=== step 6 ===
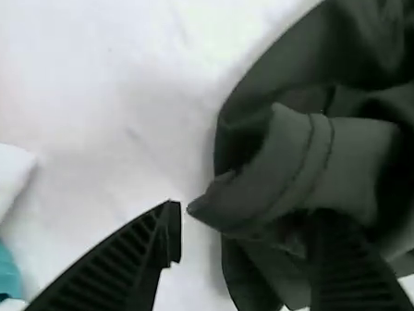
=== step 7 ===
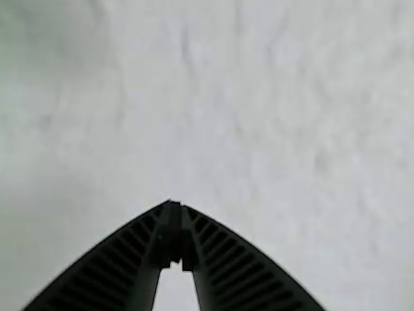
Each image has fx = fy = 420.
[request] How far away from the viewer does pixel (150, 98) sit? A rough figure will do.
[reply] 17 cm
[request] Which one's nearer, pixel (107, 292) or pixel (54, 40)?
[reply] pixel (107, 292)
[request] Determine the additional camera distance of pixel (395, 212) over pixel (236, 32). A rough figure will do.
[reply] 4 cm
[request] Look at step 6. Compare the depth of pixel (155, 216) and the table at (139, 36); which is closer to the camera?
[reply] pixel (155, 216)
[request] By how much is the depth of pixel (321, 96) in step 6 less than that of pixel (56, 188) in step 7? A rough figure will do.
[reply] 3 cm
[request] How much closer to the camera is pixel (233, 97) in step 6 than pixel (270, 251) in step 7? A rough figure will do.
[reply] 4 cm
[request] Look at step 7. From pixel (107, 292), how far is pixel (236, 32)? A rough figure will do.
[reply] 11 cm
